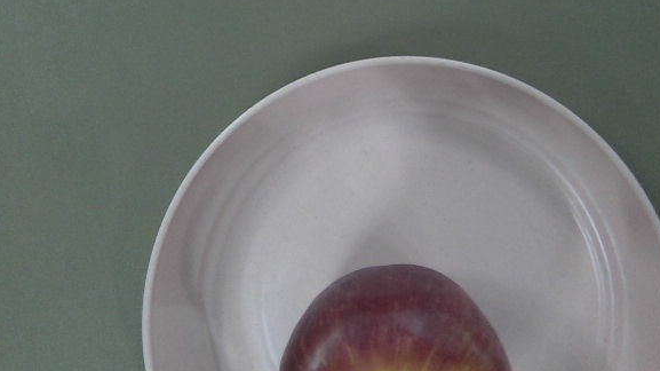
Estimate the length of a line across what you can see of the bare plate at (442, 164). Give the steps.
Actual size ~ 18.4 cm
Edge pixels: (164, 219), (657, 219)
Size in the image = 657 - 164 = 493 px
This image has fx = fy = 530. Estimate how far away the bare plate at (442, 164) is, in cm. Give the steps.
Depth = focal length * actual size / size in the image = 530 * 18.4 / 493 = 19.8 cm
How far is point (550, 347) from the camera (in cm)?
21.3
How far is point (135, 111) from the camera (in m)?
0.234
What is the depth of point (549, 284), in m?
0.214
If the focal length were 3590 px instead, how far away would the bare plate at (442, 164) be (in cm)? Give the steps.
Depth = focal length * actual size / size in the image = 3590 * 18.4 / 493 = 134.0 cm
